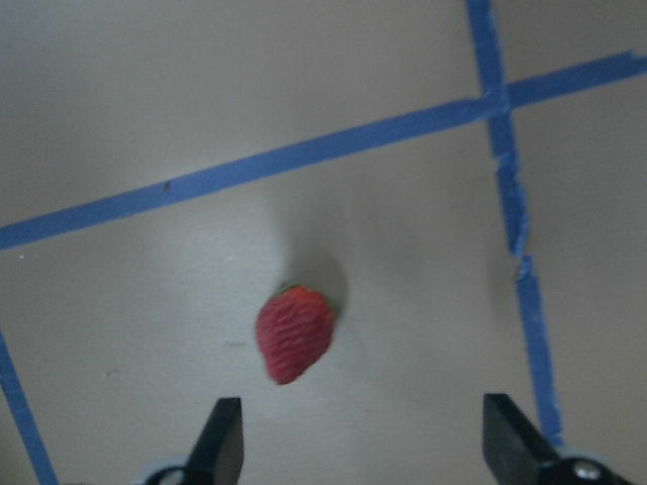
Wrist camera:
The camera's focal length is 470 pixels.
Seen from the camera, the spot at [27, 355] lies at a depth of 21.6 cm.
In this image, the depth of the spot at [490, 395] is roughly 14.6 cm.
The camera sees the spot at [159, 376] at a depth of 21.4 cm.
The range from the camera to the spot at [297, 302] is 19.1 cm.
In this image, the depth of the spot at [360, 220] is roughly 19.6 cm.
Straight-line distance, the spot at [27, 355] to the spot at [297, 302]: 13.1 cm.
